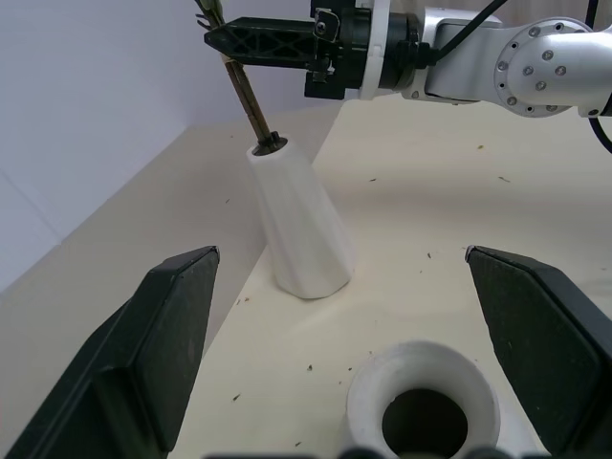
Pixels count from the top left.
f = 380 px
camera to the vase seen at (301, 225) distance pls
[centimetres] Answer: Somewhere near 30.9cm.
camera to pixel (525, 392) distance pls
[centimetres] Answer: Somewhere near 7.7cm.
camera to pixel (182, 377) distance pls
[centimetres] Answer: Somewhere near 7.4cm.
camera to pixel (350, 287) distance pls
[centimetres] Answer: Somewhere near 34.9cm.
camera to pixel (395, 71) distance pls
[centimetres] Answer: Somewhere near 25.7cm.
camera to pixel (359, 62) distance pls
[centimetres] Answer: Somewhere near 24.9cm.
